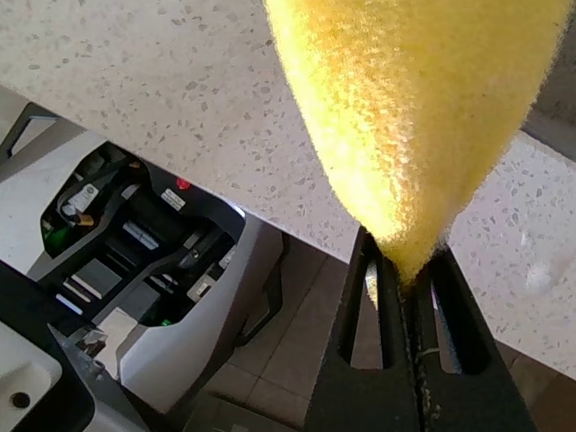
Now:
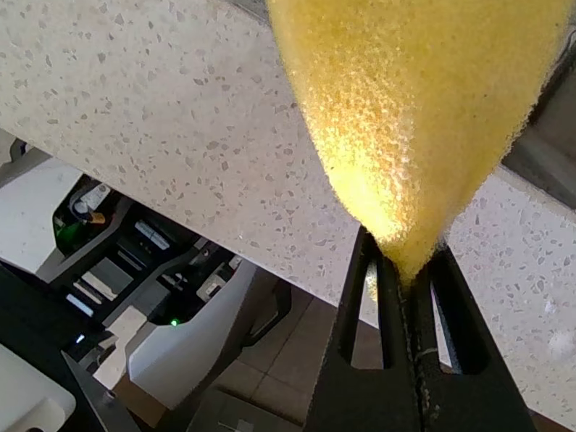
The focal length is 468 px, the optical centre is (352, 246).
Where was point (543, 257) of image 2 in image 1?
[515, 189]
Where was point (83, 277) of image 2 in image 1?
[72, 276]
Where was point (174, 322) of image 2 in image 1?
[165, 323]
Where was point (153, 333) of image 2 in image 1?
[143, 335]
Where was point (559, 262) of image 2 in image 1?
[532, 193]
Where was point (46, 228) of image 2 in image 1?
[33, 231]
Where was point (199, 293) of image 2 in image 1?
[190, 294]
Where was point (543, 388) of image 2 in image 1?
[523, 325]
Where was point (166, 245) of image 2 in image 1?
[155, 245]
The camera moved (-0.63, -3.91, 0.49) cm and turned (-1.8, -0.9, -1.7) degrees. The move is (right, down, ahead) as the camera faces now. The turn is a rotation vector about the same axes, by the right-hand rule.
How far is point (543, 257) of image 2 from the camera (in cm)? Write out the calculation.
In image 1: (515, 189)
Lens distortion: small
Corrected for the turn = (515, 189) rotated by (1.8, 0.9, 1.7) degrees = (526, 179)
Disparity in y = 179 - 257 = -78 px
Pixels from centre = 179 - 246 = -67 px
Depth = (focal length * move down - pixels from centre * move ahead) / disparity = (468 * (-3.91) - (-67) * 0.49) / (-78) = (-1829.88 - (-32.83)) / (-78) = -1797.05 / (-78) = 23.0 cm
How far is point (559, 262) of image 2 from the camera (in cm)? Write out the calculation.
In image 1: (532, 193)
Lens distortion: small
Corrected for the turn = (532, 193) rotated by (1.8, 0.9, 1.7) degrees = (543, 183)
Disparity in y = 183 - 262 = -79 px
Pixels from centre = 183 - 246 = -63 px
Depth = (focal length * move down - pixels from centre * move ahead) / disparity = (468 * (-3.91) - (-63) * 0.49) / (-79) = (-1829.88 - (-30.87)) / (-79) = -1799.01 / (-79) = 22.8 cm
